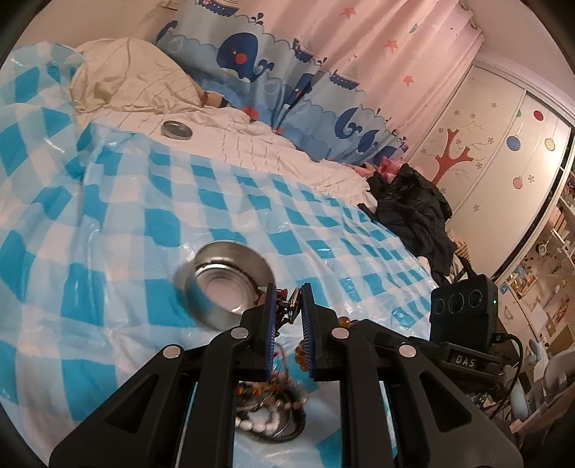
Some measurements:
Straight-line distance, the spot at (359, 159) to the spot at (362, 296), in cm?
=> 120.4
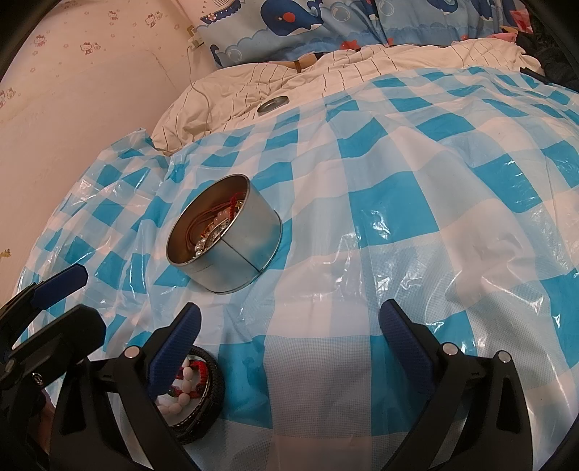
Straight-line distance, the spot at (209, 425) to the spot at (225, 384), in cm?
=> 3.2
